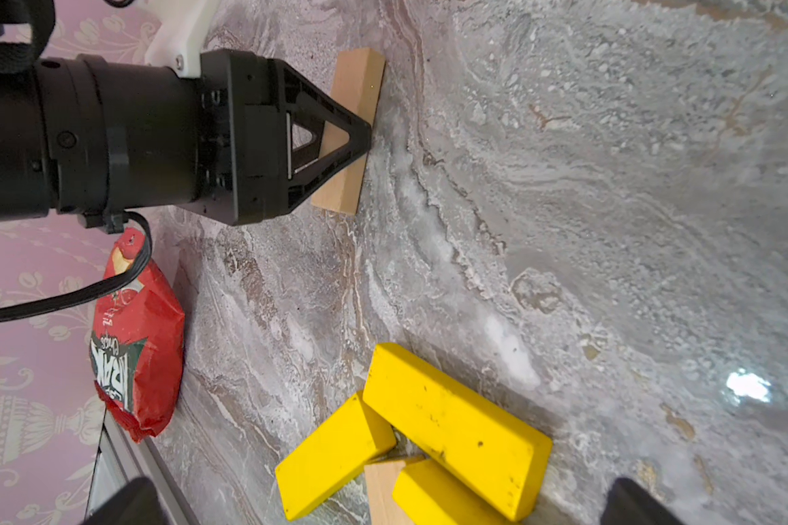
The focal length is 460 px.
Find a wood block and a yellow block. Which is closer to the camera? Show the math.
Wood block: pixel (355, 435), depth: about 23.5 cm
Yellow block: pixel (486, 447), depth: about 18.2 cm
Depths: 18.2 < 23.5
Answer: yellow block
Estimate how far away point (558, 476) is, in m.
0.175
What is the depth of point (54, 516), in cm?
58.9
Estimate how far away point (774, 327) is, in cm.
13.5
